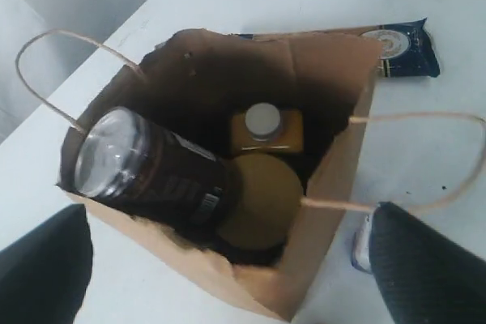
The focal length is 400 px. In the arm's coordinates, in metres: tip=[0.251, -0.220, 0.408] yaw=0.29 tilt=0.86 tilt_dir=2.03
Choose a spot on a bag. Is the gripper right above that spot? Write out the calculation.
Bag: pixel (332, 168)
Where the gripper would land: (290, 307)
Error right in the picture ≈ 0.045 m
Error up in the picture ≈ 0.076 m
Picture right, in the arm's axes = (cos(yaw), sin(yaw)) = (cos(0.29), sin(0.29)) = (0.958, 0.286)
Picture up, in the arm's axes = (-sin(yaw), cos(yaw)) = (-0.286, 0.958)
Move = error right × picture right + error up × picture up = 0.045 × (0.958, 0.286) + 0.076 × (-0.286, 0.958) = (0.021, 0.086) m
Target = tip + move = (0.251, -0.220) + (0.021, 0.086) = (0.272, -0.134) m
Distance to move = √(0.021² + 0.086²) = 0.089 m
Lined up (within 0.02 m)? 0.089 ≥ 0.02, so no
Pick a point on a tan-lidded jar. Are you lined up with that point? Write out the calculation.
Tan-lidded jar: pixel (259, 211)
Where the gripper would land: (290, 307)
Error right in the picture ≈ -0.016 m
Error up in the picture ≈ 0.070 m
Picture right, in the arm's axes = (cos(yaw), sin(yaw)) = (cos(0.29), sin(0.29)) = (0.958, 0.286)
Picture up, in the arm's axes = (-sin(yaw), cos(yaw)) = (-0.286, 0.958)
Move = error right × picture right + error up × picture up = -0.016 × (0.958, 0.286) + 0.070 × (-0.286, 0.958) = (-0.035, 0.062) m
Target = tip + move = (0.251, -0.220) + (-0.035, 0.062) = (0.216, -0.158) m
Distance to move = √((-0.035)² + 0.062²) = 0.071 m
Lined up (within 0.02 m)? 0.071 ≥ 0.02, so no
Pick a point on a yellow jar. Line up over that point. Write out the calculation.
Yellow jar: pixel (265, 128)
Where the gripper would land: (290, 307)
Error right in the picture ≈ -0.007 m
Error up in the picture ≈ 0.158 m
Picture right, in the arm's axes = (cos(yaw), sin(yaw)) = (cos(0.29), sin(0.29)) = (0.958, 0.286)
Picture up, in the arm's axes = (-sin(yaw), cos(yaw)) = (-0.286, 0.958)
Move = error right × picture right + error up × picture up = -0.007 × (0.958, 0.286) + 0.158 × (-0.286, 0.958) = (-0.052, 0.149) m
Target = tip + move = (0.251, -0.220) + (-0.052, 0.149) = (0.199, -0.071) m
Distance to move = √((-0.052)² + 0.149²) = 0.158 m
Lined up to begin with (within 0.02 m)? 0.158 ≥ 0.02, so no
